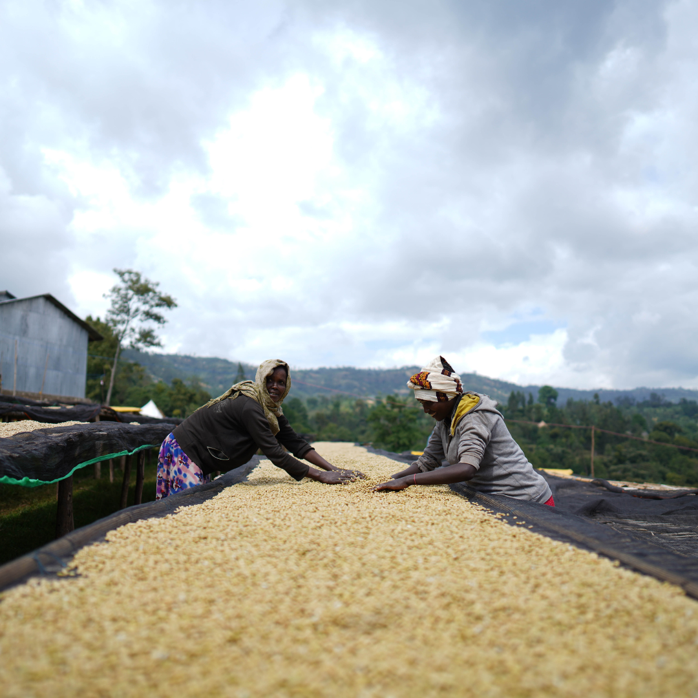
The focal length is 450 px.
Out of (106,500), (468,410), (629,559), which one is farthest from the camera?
(106,500)

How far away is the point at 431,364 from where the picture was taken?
274 centimetres

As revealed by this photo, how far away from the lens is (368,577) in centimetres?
143

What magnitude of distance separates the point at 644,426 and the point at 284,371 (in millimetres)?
47262

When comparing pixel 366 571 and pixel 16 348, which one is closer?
pixel 366 571

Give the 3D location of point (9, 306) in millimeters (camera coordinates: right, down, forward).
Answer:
(-10063, -1273, 13273)

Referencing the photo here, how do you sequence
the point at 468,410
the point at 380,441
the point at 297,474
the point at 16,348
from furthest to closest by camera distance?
the point at 380,441
the point at 16,348
the point at 297,474
the point at 468,410

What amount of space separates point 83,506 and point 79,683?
17.5 feet

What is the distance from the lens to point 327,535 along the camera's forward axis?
1.86 m

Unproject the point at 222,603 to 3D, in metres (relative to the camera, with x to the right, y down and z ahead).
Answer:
(-0.35, 0.70, 1.24)

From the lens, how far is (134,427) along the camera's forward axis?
4.25m

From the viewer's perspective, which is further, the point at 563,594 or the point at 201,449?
the point at 201,449

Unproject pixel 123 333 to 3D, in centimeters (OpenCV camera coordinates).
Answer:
(-1252, -84, 2483)

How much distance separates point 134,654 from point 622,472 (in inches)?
1076

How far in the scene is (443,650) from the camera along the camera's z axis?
103 centimetres

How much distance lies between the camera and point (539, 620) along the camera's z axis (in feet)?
3.80

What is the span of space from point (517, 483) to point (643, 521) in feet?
4.90

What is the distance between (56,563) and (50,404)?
9.80 m

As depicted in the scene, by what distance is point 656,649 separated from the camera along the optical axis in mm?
1023

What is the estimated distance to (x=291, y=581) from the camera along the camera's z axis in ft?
4.55

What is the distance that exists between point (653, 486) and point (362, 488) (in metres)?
5.33

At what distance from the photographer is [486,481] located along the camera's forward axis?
272 centimetres

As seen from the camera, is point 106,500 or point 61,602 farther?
point 106,500
